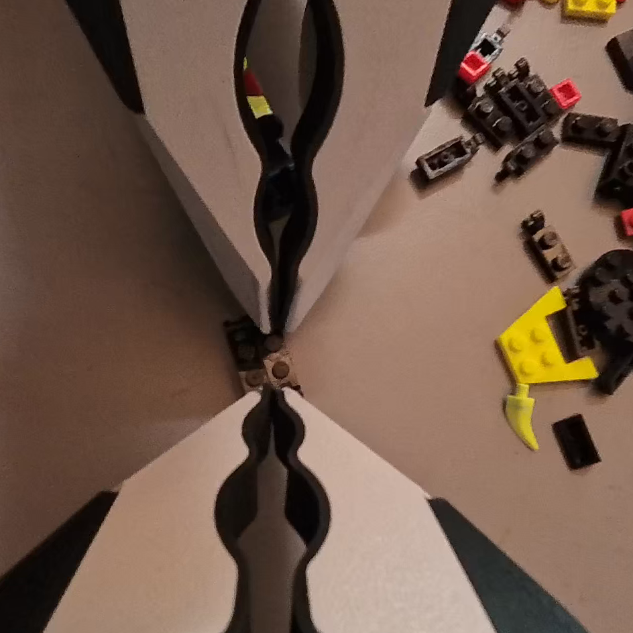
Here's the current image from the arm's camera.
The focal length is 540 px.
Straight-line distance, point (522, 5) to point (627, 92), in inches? Approximately 1.8 inches.
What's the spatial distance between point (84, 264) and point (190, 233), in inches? 1.3 inches or so.
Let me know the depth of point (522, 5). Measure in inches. 8.4 inches from the camera.
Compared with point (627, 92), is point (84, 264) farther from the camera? No.
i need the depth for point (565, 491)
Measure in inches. The depth is 6.6 inches.
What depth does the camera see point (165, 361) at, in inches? 6.3 inches.
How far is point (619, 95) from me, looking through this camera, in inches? I'd estimate 8.3 inches.
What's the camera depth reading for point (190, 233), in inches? 6.8 inches from the camera.
